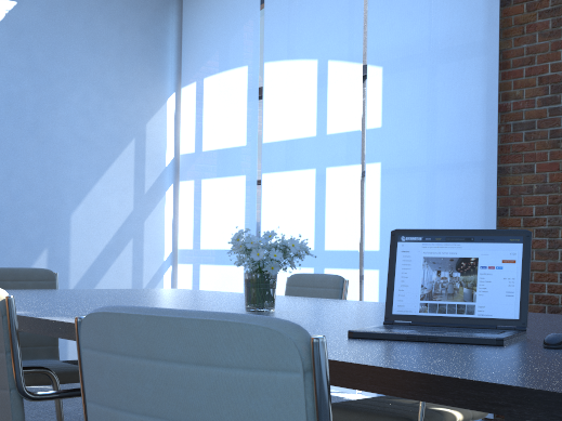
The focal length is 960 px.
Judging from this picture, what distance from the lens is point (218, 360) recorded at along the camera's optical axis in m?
1.42

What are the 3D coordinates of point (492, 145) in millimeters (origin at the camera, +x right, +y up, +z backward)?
(1315, 405, -5932)

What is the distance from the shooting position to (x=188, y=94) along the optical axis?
347 inches

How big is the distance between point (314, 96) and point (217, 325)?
6.05 metres

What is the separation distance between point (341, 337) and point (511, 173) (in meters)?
3.78

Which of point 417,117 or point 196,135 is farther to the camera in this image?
point 196,135

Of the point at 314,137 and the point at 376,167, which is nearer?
the point at 376,167

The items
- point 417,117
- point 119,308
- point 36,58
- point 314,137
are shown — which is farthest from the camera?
point 36,58

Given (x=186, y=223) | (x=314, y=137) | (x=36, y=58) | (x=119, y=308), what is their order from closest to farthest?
(x=119, y=308)
(x=314, y=137)
(x=36, y=58)
(x=186, y=223)

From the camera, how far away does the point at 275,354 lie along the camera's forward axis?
53.4 inches

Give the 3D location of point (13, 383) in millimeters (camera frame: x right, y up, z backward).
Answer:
(-683, -444, -2481)

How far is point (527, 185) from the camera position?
579 cm

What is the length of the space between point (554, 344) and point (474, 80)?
4152mm

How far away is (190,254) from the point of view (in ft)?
28.5

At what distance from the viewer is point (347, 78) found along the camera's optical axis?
7.07 metres

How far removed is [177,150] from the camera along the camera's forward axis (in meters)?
9.00

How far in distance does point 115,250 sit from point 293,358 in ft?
24.3

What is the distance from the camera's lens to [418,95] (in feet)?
21.2

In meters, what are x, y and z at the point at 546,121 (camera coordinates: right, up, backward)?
(1.59, 0.53, -5.71)

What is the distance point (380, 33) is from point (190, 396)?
18.5 feet

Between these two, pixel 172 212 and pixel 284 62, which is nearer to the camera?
pixel 284 62

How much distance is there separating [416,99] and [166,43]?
10.7 ft

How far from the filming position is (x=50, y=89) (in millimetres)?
8268
